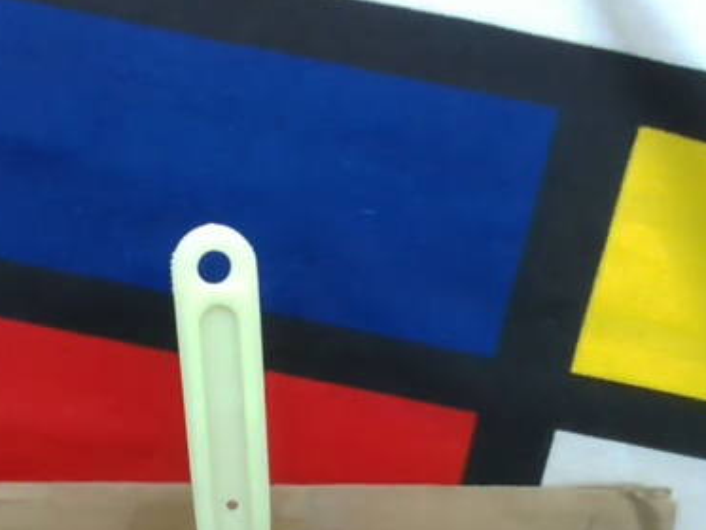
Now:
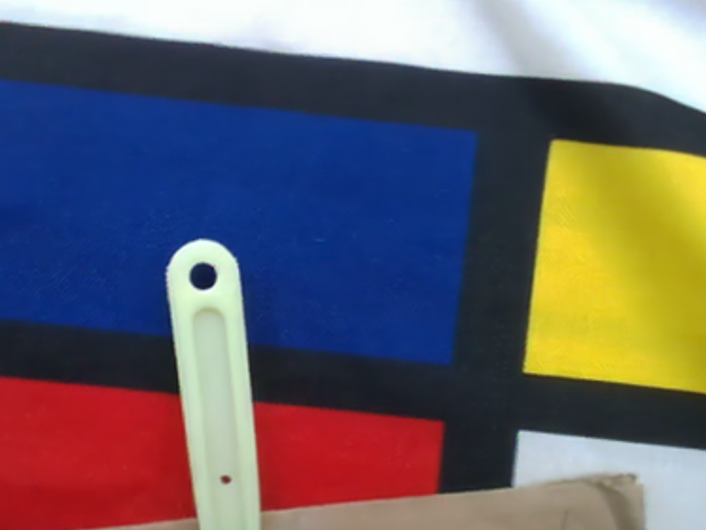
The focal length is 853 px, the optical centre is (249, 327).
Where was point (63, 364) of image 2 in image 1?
[89, 316]
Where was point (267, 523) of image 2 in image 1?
[282, 499]
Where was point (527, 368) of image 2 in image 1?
[574, 368]
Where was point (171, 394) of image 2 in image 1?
hidden
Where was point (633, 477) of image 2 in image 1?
[667, 492]
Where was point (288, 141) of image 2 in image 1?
[349, 99]
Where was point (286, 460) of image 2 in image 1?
[309, 436]
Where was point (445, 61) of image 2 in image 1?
[535, 24]
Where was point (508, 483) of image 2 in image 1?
[536, 481]
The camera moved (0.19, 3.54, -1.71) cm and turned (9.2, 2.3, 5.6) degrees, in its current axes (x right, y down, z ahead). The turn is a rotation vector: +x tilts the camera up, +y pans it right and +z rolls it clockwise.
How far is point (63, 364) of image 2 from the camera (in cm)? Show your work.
Same point in image 1: (89, 316)
Lens distortion: small
Without the rotation = (89, 316) rotated by (-9.2, -2.3, -5.6) degrees = (57, 472)
Parallax in y = 472 - 364 = 108 px
Pixels from centre = 472 - 327 = 145 px
Depth = (focal length * move down - pixels from centre * move ahead) / parallax = (853 * 3.54 - 145 * (-1.71)) / 108 = (3019.62 - (-247.95)) / 108 = 3267.57 / 108 = 30.3 cm
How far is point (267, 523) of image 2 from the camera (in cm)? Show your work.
Same point in image 1: (282, 499)
Lens distortion: small
Without the rotation = (282, 499) rotated by (-9.2, -2.3, -5.6) degrees = (273, 645)
Parallax in y = 645 - 523 = 122 px
Pixels from centre = 645 - 327 = 318 px
Depth = (focal length * move down - pixels from centre * move ahead) / parallax = (853 * 3.54 - 318 * (-1.71)) / 122 = (3019.62 - (-543.78)) / 122 = 3563.4 / 122 = 29.2 cm
